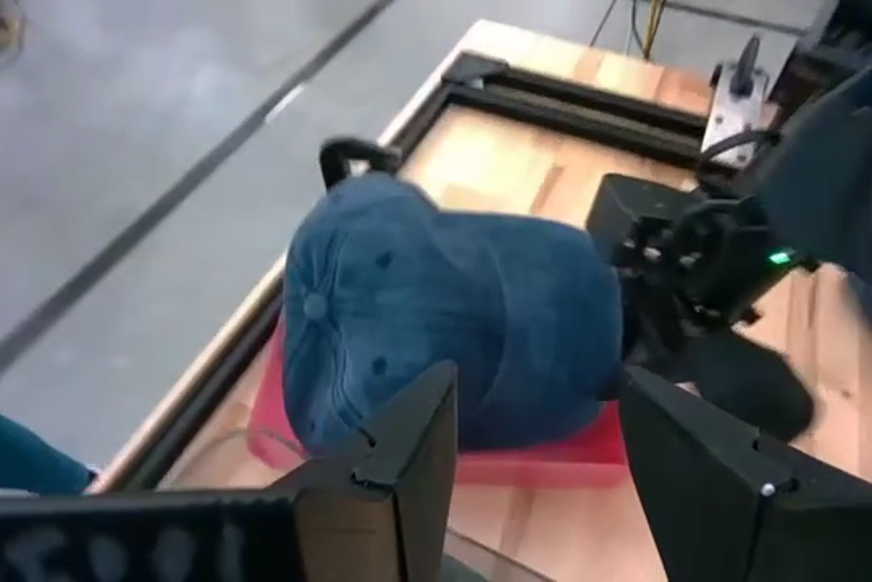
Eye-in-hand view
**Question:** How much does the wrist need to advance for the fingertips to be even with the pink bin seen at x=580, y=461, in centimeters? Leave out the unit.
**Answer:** 19.9

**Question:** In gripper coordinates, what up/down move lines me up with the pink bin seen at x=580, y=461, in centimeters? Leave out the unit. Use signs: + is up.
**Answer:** -17.2

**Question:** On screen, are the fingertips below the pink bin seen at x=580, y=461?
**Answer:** no

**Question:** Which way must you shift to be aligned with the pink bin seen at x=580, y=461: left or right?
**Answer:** right

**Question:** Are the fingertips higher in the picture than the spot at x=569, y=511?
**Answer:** yes

